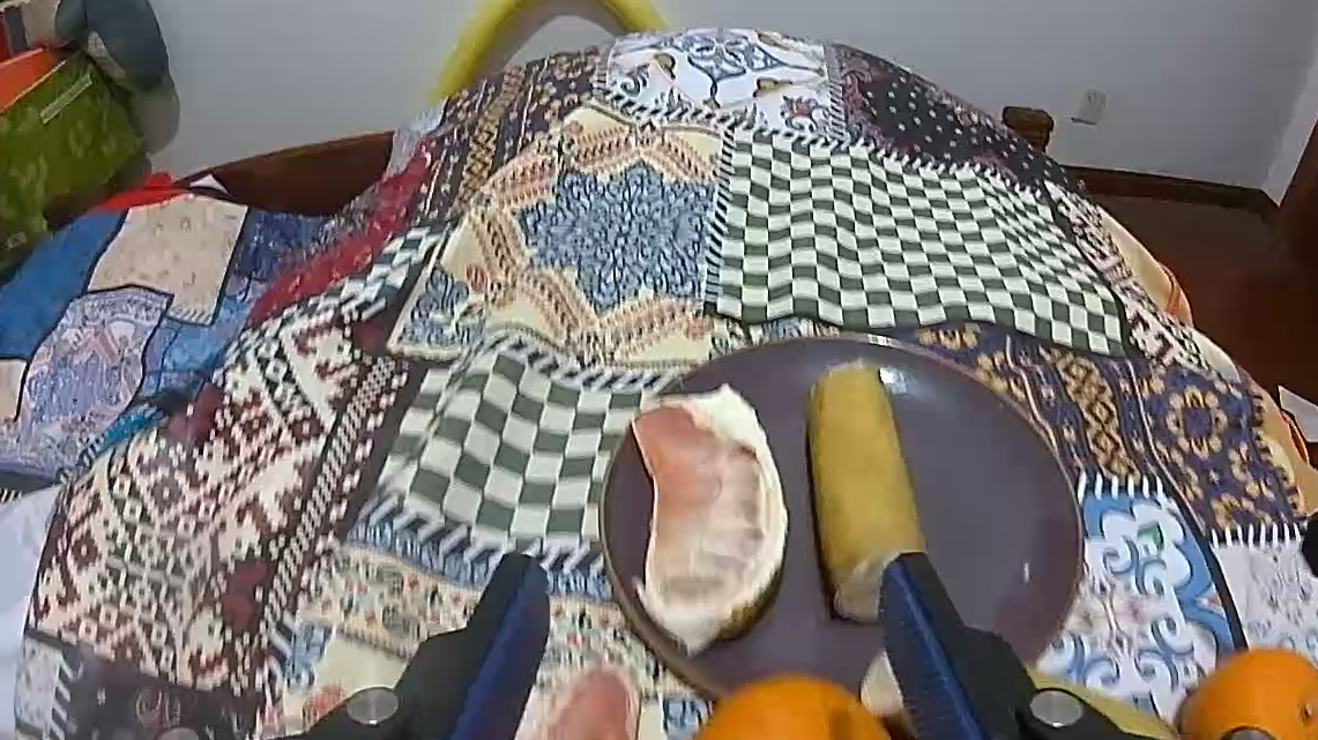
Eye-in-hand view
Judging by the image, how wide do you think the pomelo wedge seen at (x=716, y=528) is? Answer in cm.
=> 5.1 cm
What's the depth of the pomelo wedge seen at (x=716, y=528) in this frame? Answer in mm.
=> 254 mm
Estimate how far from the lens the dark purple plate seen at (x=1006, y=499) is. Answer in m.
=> 0.284 m
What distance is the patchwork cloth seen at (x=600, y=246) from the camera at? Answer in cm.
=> 41.6 cm
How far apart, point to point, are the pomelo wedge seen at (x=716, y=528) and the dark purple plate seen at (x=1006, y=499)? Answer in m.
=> 0.127 m
